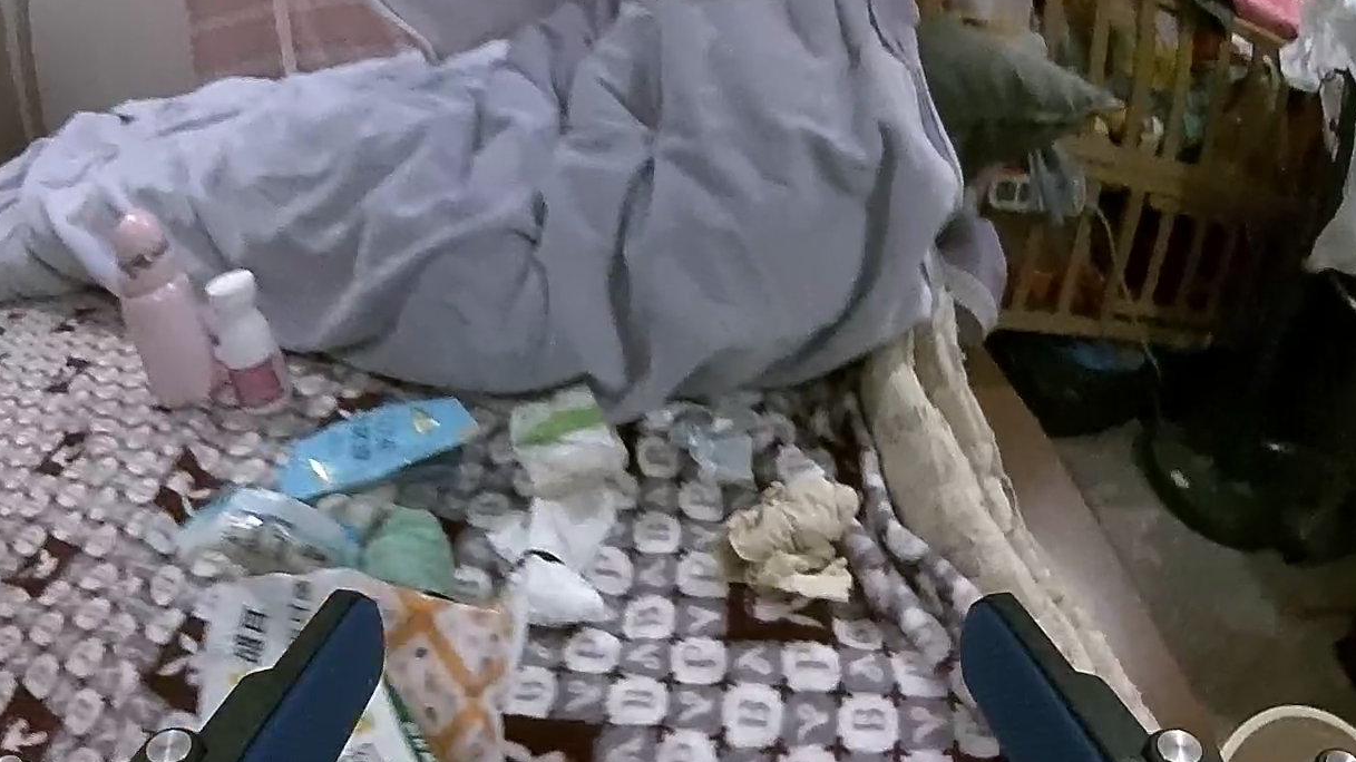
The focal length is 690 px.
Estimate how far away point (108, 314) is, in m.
0.621
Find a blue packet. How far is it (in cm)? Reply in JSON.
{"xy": [381, 448], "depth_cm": 35.8}
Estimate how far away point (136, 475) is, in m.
0.404
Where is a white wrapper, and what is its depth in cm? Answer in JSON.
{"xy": [559, 554], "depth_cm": 33.4}
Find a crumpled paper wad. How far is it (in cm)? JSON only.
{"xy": [791, 536], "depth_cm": 31.2}
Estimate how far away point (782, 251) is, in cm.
36.5
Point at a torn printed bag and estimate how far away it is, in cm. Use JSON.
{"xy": [445, 672], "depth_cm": 22.4}
